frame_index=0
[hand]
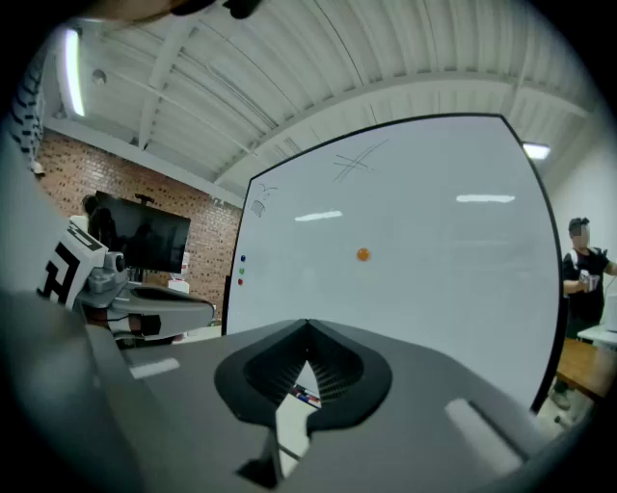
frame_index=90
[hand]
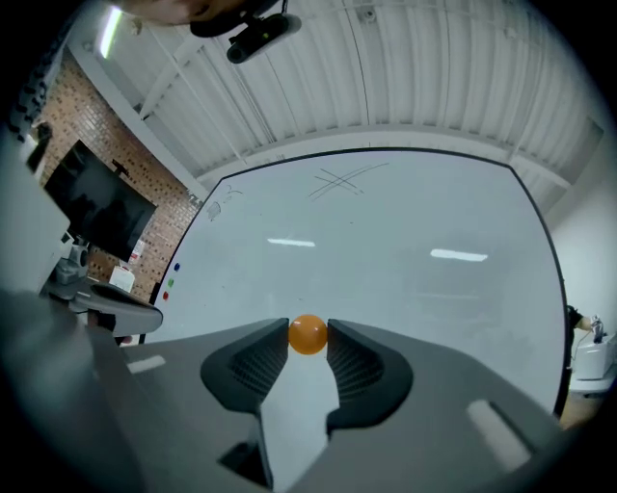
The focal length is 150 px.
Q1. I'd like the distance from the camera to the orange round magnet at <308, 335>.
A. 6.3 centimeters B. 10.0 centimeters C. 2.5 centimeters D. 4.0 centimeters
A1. B

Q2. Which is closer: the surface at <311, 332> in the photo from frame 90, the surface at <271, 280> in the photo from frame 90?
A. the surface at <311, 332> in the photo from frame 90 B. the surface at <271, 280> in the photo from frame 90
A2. A

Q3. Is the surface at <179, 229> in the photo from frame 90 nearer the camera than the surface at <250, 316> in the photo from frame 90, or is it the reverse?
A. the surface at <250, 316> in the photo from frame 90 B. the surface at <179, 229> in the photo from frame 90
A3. A

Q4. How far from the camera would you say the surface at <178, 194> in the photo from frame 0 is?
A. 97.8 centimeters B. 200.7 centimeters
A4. B

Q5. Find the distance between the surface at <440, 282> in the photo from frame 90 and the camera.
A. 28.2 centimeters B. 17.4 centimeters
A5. B

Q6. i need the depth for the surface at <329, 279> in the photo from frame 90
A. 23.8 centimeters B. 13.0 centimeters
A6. A

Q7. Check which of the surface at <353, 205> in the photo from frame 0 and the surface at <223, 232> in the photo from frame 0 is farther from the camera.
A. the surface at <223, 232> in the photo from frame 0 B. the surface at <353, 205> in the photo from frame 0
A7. A

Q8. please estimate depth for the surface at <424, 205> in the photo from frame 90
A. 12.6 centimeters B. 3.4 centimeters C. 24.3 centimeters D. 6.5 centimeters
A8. C

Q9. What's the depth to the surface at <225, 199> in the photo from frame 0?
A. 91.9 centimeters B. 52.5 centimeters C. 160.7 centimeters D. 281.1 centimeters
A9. D

